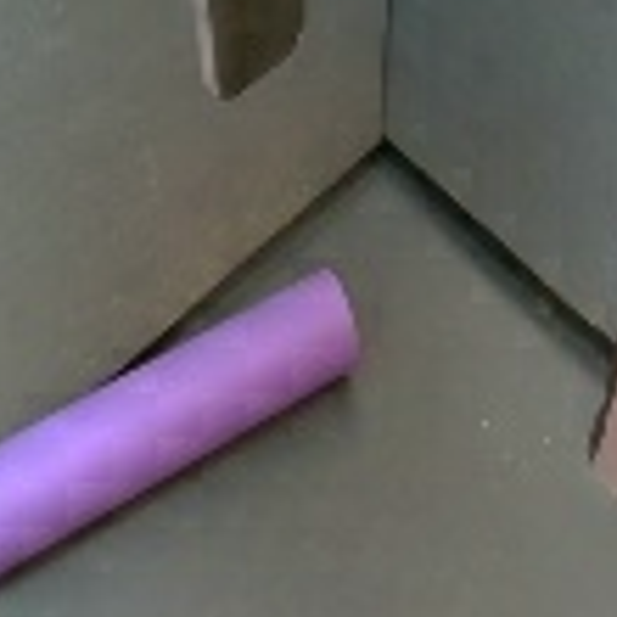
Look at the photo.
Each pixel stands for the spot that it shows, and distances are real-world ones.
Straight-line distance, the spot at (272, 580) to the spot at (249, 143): fourteen centimetres.
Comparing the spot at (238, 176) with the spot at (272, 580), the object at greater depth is the spot at (238, 176).
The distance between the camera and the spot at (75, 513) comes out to thirty-one centimetres.
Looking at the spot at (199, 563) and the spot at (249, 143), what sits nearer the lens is the spot at (199, 563).
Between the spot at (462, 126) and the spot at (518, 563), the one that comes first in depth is the spot at (518, 563).
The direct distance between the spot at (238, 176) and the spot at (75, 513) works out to thirteen centimetres.
